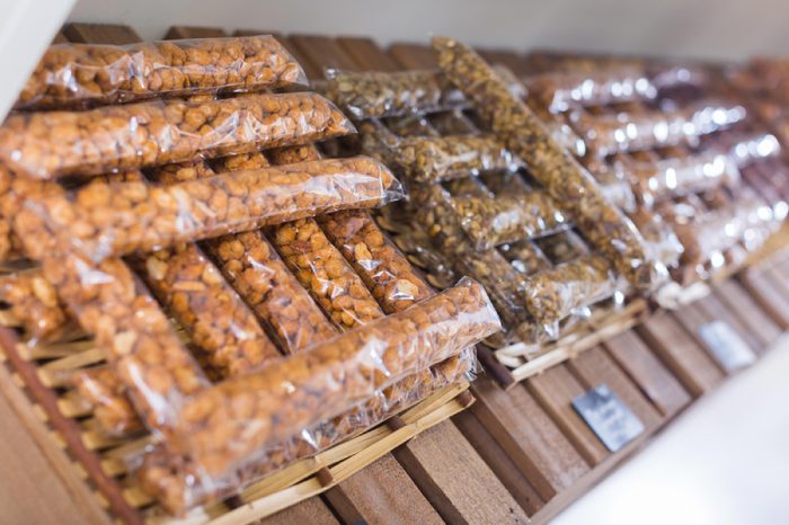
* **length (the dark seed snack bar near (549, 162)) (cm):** 19.9
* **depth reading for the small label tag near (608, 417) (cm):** 70.5
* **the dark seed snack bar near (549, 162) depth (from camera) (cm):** 71.1
